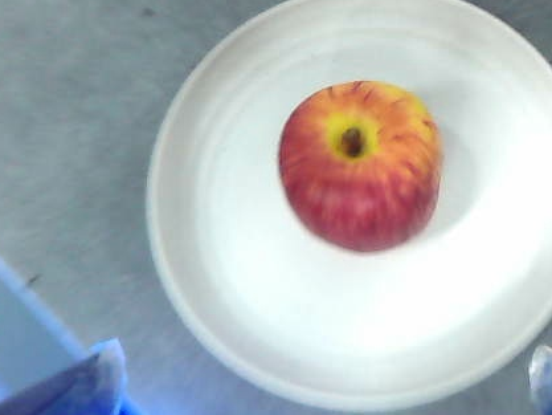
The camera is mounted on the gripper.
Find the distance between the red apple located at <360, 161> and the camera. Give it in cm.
About 22.7cm.
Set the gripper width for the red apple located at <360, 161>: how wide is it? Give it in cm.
About 6.4cm.
